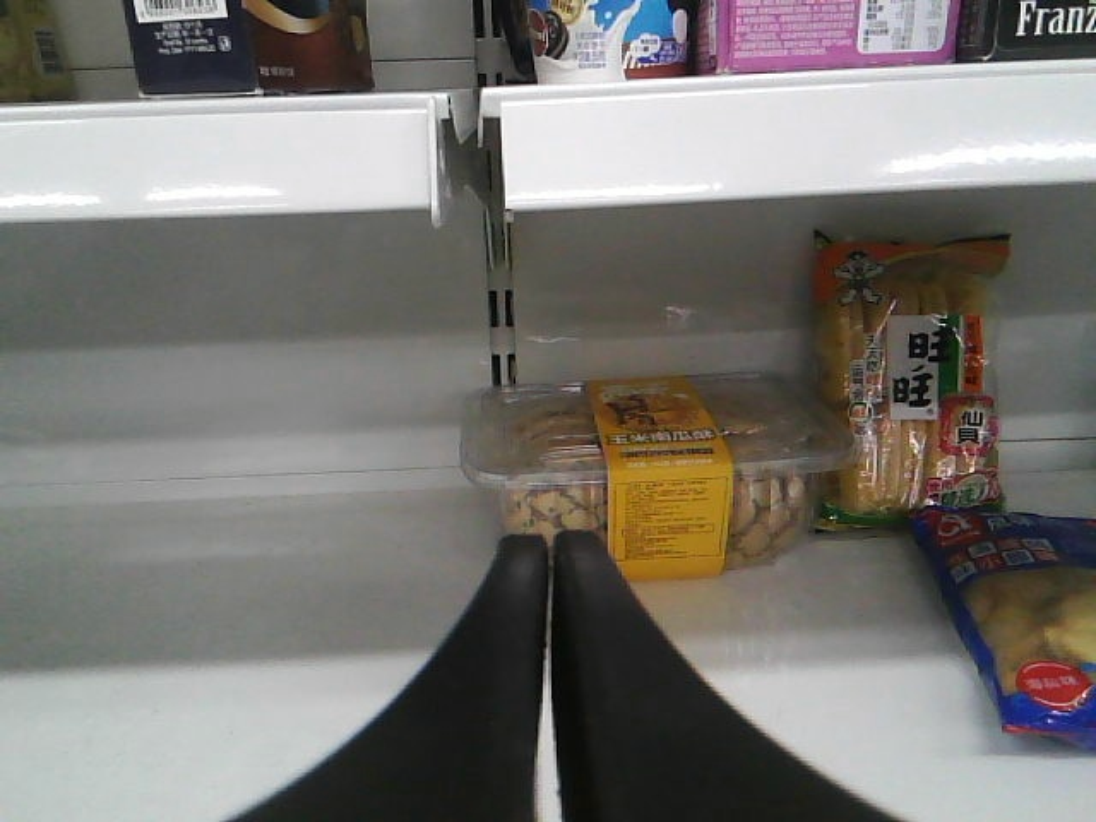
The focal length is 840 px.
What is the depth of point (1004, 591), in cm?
45.2
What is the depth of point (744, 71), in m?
0.302
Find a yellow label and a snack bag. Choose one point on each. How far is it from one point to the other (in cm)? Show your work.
Yellow label: at (668, 458), depth: about 49.1 cm
Snack bag: at (899, 307), depth: about 56.8 cm
Gap in the image plane: about 19.1 cm
Depth gap = 56.8 - 49.1 = 7.7 cm
Distance = sqrt(gap in the image plane^2 + depth gap^2) = sqrt(19.1^2 + 7.7^2) = 20.6 cm
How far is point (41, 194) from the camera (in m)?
0.238
